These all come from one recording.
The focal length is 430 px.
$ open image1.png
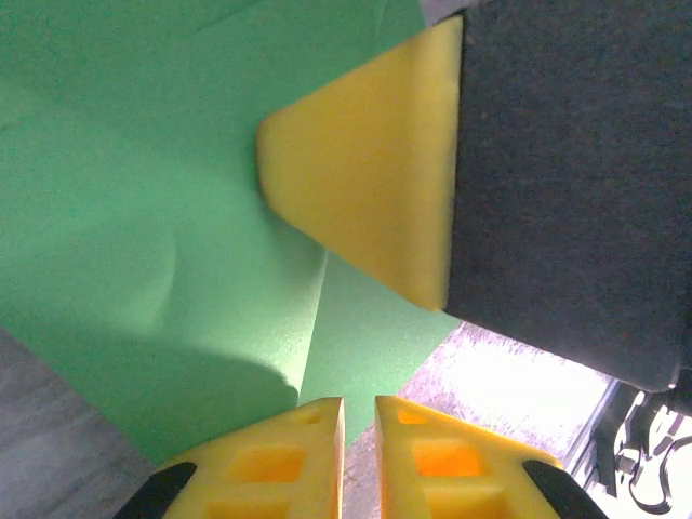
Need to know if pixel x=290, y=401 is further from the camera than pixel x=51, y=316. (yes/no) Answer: yes
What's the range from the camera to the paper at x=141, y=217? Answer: Looks like 2.6 in.
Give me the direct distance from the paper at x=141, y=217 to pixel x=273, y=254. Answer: I'd say 1.0 in.
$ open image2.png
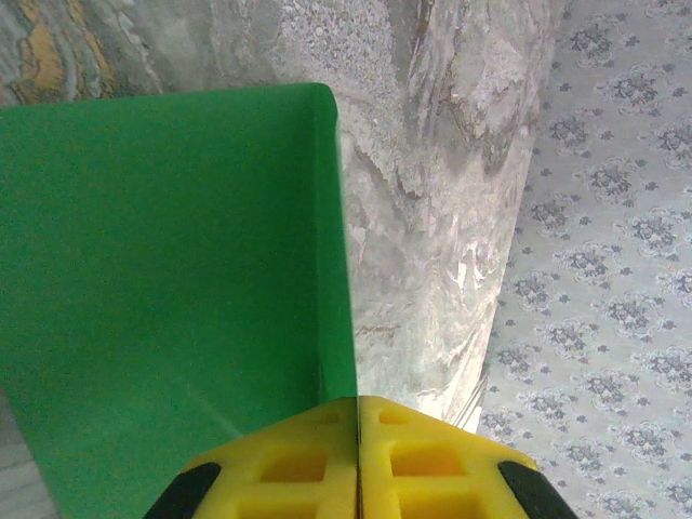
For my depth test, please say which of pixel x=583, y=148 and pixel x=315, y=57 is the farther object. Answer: pixel x=583, y=148
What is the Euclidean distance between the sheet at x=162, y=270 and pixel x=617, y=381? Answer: 26.8 in
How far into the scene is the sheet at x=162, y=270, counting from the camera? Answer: Looks like 3.8 in.
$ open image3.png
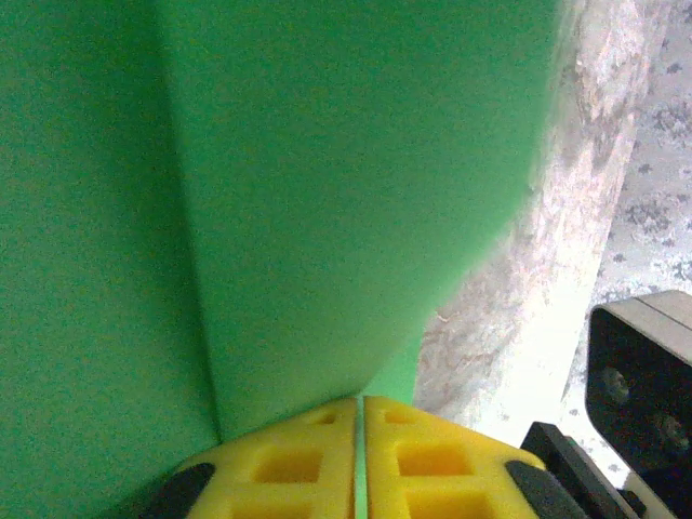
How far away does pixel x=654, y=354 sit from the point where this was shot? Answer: Roughly 3.8 in from the viewpoint.
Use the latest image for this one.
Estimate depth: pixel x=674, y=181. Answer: Around 19.9 in.
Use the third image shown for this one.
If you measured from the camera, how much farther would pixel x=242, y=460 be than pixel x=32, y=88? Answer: I'd say 1.1 in.
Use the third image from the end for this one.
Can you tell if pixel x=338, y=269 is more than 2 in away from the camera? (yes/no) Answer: yes
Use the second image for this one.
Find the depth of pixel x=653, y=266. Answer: Estimated at 21.9 in.
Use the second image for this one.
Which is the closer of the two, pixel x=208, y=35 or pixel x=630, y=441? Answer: It's pixel x=208, y=35.
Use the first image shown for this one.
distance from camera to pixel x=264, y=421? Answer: Pixel x=264, y=421 sits about 3.0 in away.
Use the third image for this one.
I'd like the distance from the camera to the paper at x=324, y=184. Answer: Approximately 2.5 in.
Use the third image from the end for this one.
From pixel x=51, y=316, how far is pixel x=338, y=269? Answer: About 2.1 in apart.
